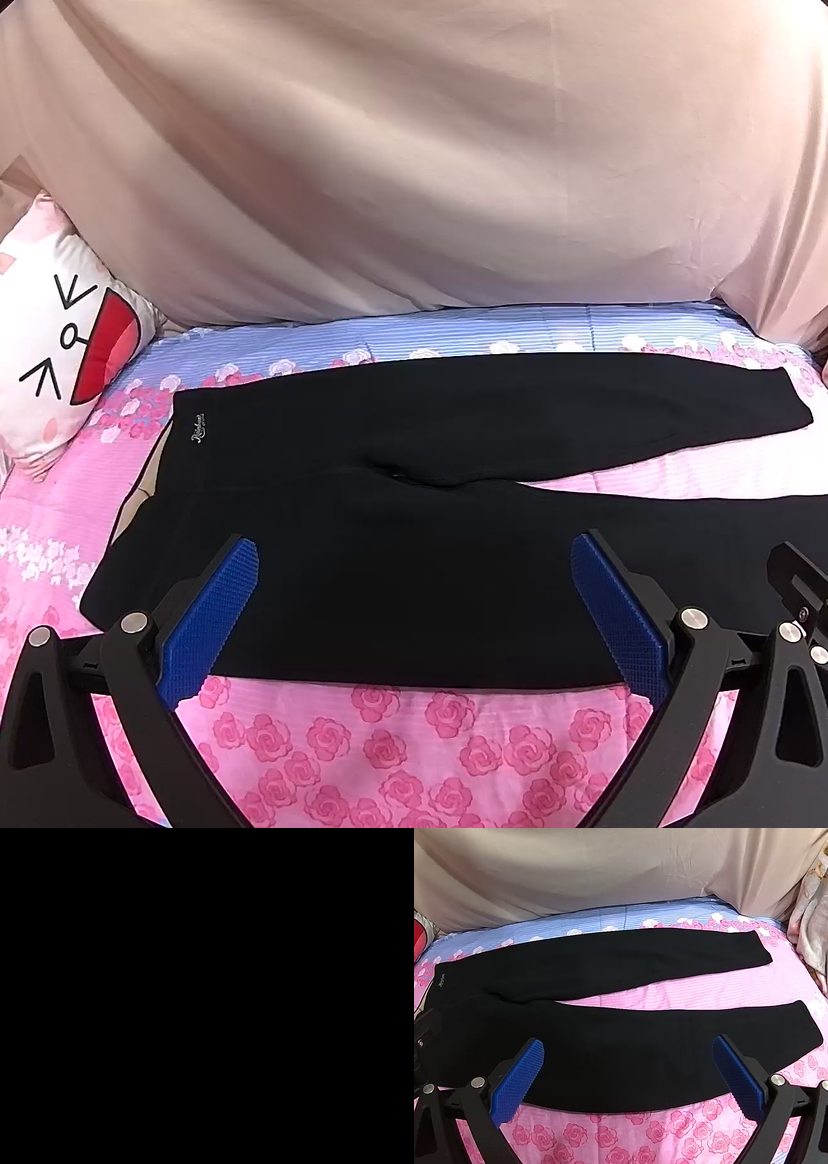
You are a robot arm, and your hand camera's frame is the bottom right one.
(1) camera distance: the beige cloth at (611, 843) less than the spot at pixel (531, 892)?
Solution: yes
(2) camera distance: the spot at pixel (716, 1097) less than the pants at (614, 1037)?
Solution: yes
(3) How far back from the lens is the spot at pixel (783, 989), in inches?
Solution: 15.6 in
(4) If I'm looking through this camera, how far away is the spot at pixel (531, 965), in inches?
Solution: 17.6 in
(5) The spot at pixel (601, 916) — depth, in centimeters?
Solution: 53.1 cm
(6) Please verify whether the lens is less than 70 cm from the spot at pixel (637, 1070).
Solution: yes
